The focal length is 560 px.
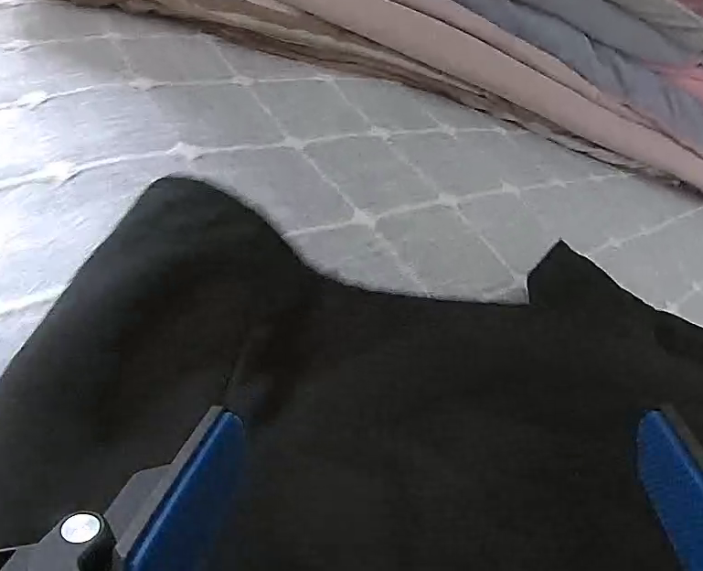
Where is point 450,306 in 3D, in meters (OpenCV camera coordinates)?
(0.045, 0.010, 0.258)

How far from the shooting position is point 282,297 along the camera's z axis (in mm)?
223

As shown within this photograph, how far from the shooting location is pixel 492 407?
0.225 m

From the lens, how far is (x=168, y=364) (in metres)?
0.183

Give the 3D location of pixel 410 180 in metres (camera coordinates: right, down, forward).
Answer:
(0.039, -0.070, 0.370)

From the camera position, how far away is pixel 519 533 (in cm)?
18.8

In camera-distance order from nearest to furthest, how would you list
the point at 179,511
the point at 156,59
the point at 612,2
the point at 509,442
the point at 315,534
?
the point at 179,511 < the point at 315,534 < the point at 509,442 < the point at 156,59 < the point at 612,2

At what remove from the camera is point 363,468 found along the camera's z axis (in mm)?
188

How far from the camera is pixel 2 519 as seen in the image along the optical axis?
125 millimetres

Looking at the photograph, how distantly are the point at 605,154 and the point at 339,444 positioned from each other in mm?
477

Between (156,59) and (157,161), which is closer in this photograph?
(157,161)

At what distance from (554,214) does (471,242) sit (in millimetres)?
113

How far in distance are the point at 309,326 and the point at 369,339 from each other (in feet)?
0.084

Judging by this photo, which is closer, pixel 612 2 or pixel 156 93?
pixel 156 93

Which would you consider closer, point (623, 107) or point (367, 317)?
point (367, 317)

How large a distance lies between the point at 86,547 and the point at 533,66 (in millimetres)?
516

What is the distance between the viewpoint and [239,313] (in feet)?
0.685

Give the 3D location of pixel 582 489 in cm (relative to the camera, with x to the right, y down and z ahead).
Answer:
(9.3, 8.6, 20.9)

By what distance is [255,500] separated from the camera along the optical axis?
0.550 ft

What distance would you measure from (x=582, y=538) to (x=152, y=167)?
267 mm

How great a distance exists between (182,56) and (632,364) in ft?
1.160

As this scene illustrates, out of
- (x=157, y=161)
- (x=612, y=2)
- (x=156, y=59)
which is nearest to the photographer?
(x=157, y=161)

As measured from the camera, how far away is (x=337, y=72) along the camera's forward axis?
432mm
